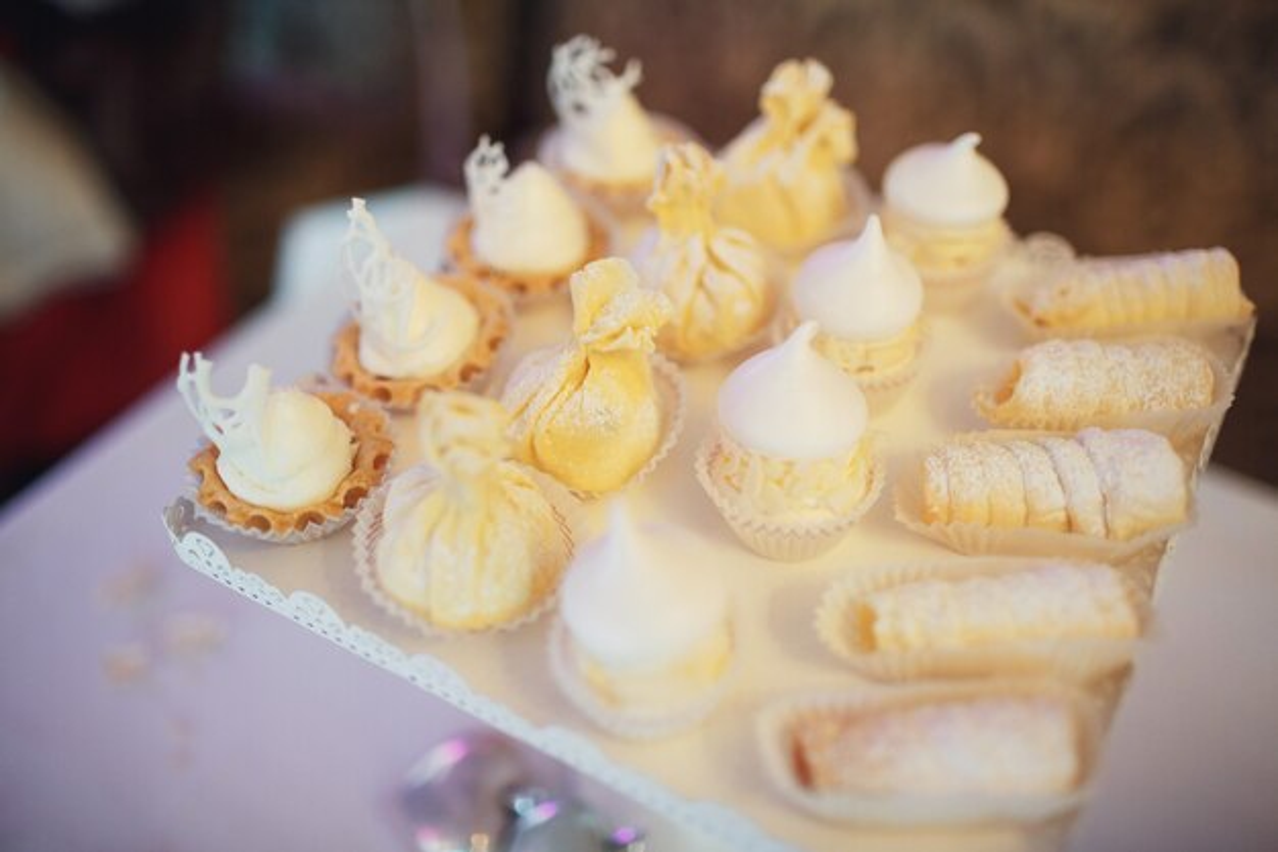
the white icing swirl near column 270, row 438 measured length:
53 mm.
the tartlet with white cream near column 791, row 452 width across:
47 mm.
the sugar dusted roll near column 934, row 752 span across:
34 mm.
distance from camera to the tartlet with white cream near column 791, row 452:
460 mm.
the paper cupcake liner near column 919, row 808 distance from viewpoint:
420 mm.
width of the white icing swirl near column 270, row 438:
34 mm.
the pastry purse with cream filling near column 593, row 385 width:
40 mm.
